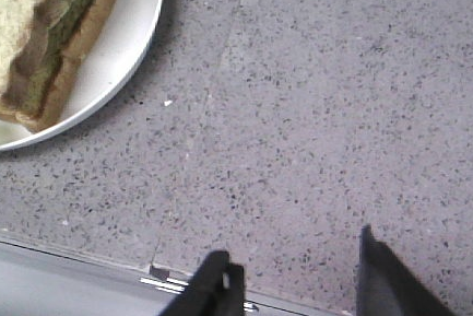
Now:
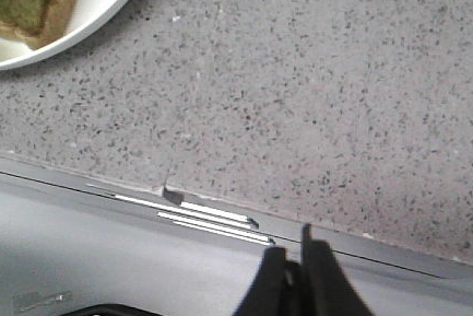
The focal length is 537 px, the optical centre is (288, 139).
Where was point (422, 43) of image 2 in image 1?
[395, 128]
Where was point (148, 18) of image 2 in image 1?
[141, 102]
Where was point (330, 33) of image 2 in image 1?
[311, 117]
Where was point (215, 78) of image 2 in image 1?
[203, 159]
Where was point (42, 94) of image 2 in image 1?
[37, 174]
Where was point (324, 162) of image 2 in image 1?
[305, 240]
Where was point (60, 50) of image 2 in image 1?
[58, 133]
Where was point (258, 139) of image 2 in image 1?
[242, 217]
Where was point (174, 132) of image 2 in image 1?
[162, 211]
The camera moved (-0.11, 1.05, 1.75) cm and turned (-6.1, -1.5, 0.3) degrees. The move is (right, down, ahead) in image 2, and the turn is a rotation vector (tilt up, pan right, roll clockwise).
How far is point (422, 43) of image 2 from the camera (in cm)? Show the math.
In image 1: (395, 128)
Lens distortion: small
Corrected for the turn = (395, 128) rotated by (6.1, 1.5, -0.3) degrees = (410, 70)
Disparity in y = 70 − 43 = 27 px
Pixels from centre = 70 − 139 = -69 px
Depth = (focal length × move down − pixels from centre × move ahead) ÷ disparity = (537 × 1.05 − (-69) × 1.75) ÷ 27 = (563.85 − (-120.75)) ÷ 27 = 684.6 ÷ 27 = 25.4 cm
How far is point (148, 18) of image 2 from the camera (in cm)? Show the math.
In image 1: (141, 102)
Lens distortion: small
Corrected for the turn = (141, 102) rotated by (6.1, 1.5, -0.3) degrees = (154, 45)
Disparity in y = 45 − 18 = 27 px
Pixels from centre = 45 − 139 = -94 px
Depth = (focal length × move down − pixels from centre × move ahead) ÷ disparity = (537 × 1.05 − (-94) × 1.75) ÷ 27 = (563.85 − (-164.5)) ÷ 27 = 728.35 ÷ 27 = 27.0 cm
